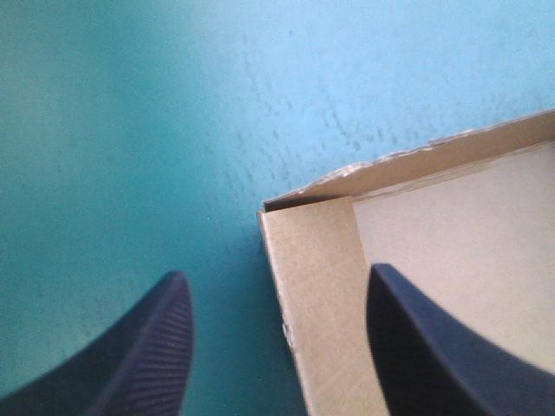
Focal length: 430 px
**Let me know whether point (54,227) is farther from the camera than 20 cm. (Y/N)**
Y

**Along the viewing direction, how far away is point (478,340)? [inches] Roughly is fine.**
3 in

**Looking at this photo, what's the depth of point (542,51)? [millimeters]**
319 mm

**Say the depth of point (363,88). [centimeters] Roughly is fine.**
32 cm

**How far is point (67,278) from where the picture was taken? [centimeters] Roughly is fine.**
32 cm

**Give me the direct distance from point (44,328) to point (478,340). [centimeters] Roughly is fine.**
32 cm

